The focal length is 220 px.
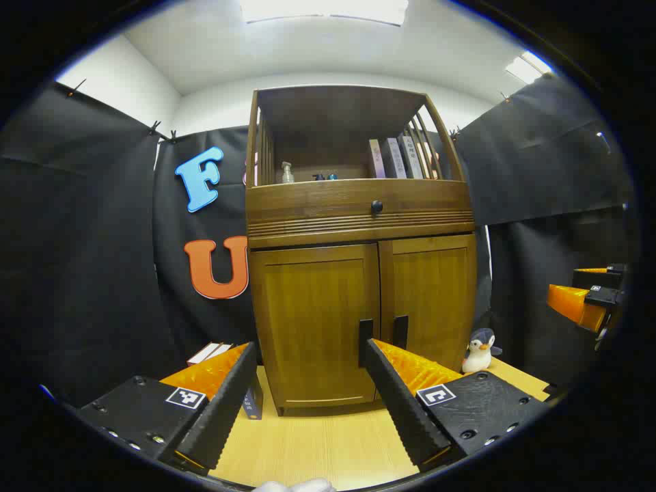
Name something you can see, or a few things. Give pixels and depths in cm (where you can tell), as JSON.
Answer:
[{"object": "shoe cabinet", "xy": [357, 273], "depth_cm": 43.3}, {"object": "table", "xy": [316, 444]}]

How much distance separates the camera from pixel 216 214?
2.755 feet

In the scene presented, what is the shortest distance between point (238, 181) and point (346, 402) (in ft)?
3.288

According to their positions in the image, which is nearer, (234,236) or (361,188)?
(361,188)

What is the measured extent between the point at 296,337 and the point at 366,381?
0.751ft

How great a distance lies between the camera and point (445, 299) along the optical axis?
44.8 centimetres

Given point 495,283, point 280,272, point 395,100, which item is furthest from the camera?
point 495,283

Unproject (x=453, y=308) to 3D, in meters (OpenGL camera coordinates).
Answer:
(0.307, -0.169, -0.449)

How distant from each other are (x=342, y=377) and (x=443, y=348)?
0.268 meters

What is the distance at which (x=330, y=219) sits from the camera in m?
0.431

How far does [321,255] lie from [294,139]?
60.6 cm

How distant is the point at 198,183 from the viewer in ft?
2.711

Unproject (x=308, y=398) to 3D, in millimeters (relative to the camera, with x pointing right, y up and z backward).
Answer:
(-42, -446, -433)

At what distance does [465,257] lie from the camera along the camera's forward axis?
45.5 centimetres

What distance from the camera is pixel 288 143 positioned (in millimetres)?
778

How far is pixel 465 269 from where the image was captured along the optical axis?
45.4cm

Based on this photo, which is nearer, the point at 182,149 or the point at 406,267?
the point at 406,267

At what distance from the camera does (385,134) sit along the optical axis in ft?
2.426
